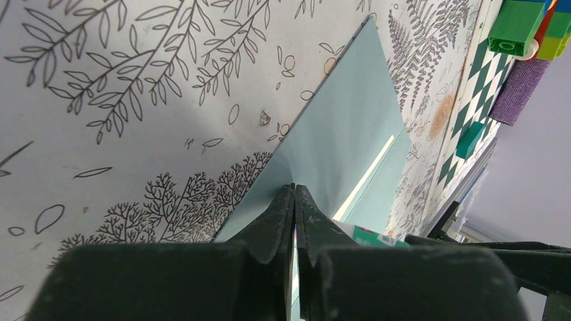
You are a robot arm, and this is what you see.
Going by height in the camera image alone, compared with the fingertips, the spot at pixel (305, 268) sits lower.
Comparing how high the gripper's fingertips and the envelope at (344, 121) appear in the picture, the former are lower.
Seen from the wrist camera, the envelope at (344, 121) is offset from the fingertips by 2.7 cm right.
